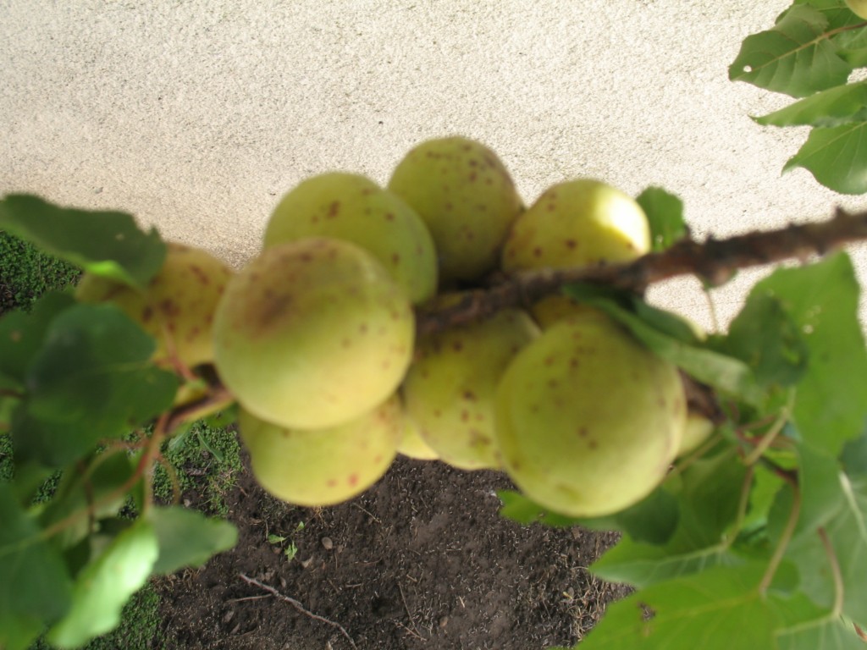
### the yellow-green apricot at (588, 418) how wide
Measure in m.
0.044

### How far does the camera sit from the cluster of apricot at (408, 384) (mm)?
237

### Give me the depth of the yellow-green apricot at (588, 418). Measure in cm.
20.2

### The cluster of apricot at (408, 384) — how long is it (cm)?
14.2

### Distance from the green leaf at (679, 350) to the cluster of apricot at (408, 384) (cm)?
7.1

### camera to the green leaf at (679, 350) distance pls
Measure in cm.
19.9

